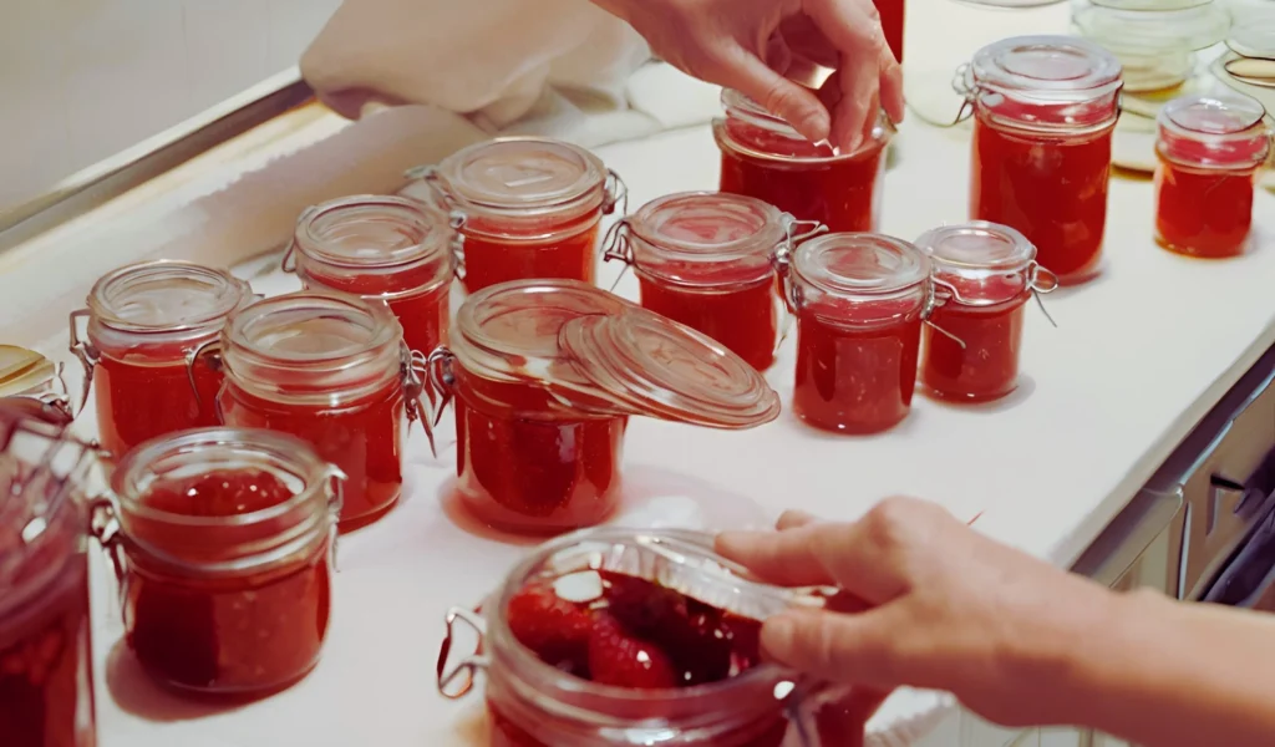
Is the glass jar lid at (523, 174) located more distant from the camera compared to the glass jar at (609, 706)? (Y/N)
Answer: Y
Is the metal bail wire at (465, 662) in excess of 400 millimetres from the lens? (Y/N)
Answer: Y
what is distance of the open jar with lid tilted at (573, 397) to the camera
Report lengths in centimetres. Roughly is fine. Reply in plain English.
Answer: From the viewpoint of this photo, the open jar with lid tilted at (573, 397) is 102 centimetres away.
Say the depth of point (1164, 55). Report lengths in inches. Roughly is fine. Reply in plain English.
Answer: Along the camera's viewing axis, point (1164, 55) is 59 inches out.
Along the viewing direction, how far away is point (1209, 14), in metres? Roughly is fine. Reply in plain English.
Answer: Along the camera's viewing axis, point (1209, 14) is 1.54 metres out.
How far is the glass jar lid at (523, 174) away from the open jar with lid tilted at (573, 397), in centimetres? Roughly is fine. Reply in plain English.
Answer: The 3D distance between the glass jar lid at (523, 174) and the open jar with lid tilted at (573, 397) comes to 23 centimetres.
